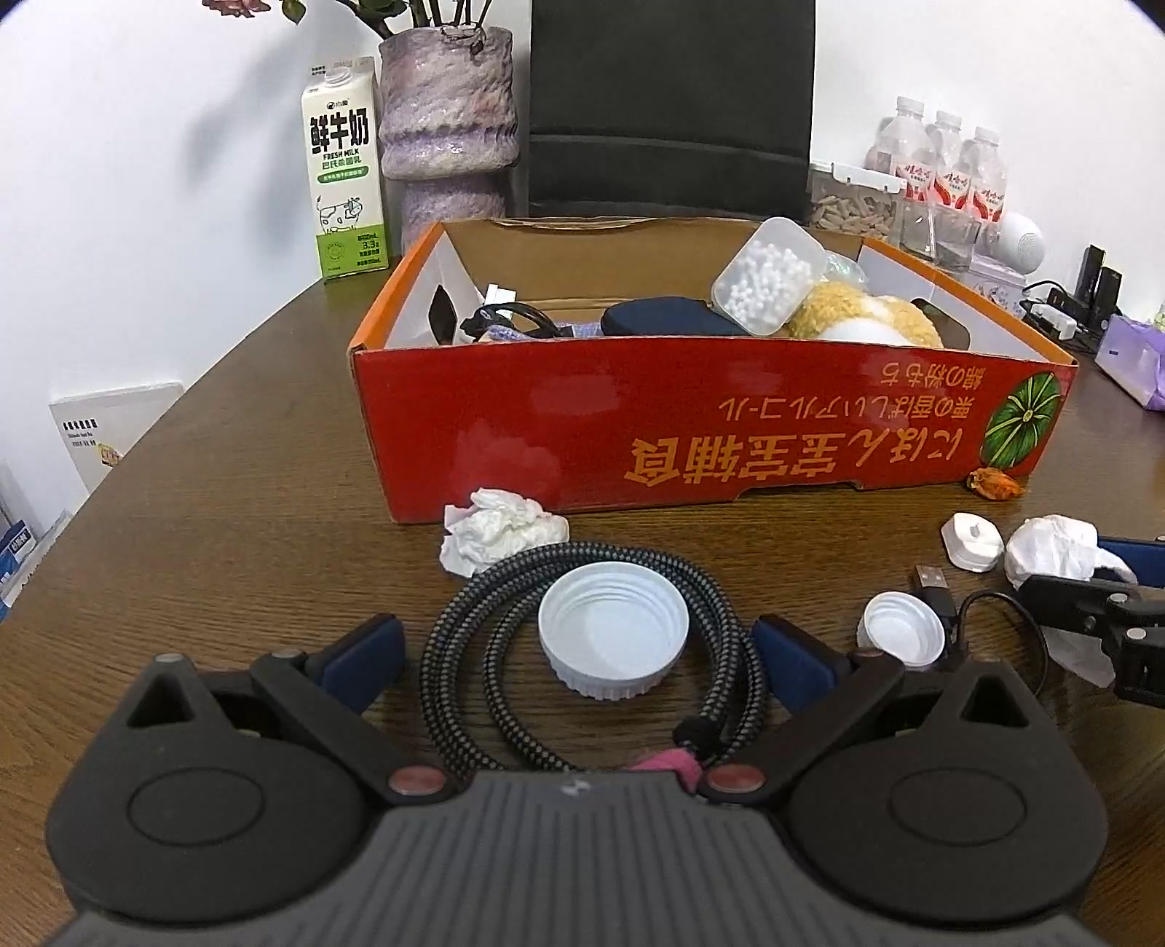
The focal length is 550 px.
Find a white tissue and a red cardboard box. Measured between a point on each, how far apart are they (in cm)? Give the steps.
White tissue: at (503, 524), depth ≈ 16.8 cm
Red cardboard box: at (572, 422), depth ≈ 17.4 cm
Difference in the image plane ≈ 3.9 cm
Depth difference = 17.4 − 16.8 = 0.6 cm
Straight-line distance = √(difference in the image plane² + depth difference²) = √(3.9² + 0.6²) = 3.9 cm
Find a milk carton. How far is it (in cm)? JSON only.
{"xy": [341, 100], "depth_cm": 38.5}
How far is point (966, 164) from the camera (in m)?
0.433
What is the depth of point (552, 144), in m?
0.410
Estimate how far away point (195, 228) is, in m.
0.534
